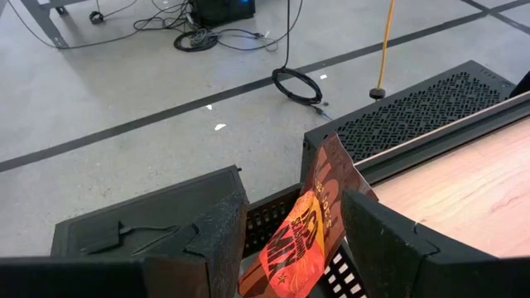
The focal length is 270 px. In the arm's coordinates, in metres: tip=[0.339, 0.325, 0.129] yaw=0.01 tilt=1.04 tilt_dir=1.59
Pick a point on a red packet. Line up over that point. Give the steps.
Red packet: pixel (307, 228)
Where the gripper would land: (284, 256)
Gap right in the image ~ 0.013 m
Gap up in the image ~ 0.012 m
Image right, in the arm's axes = (cos(yaw), sin(yaw)) = (cos(0.01), sin(0.01)) = (1.000, 0.010)
Image up, in the arm's axes = (-sin(yaw), cos(yaw)) = (-0.010, 1.000)
Move = gap right * image right + gap up * image up = 0.013 * (1.000, 0.010) + 0.012 * (-0.010, 1.000) = (0.013, 0.012) m
Goal = tip + move = (0.339, 0.325) + (0.013, 0.012) = (0.352, 0.337) m
Distance to move = sqrt(0.013**2 + 0.012**2) = 0.018 m
Lined up before the move (within 0.02 m)? 0.018 < 0.02, so yes
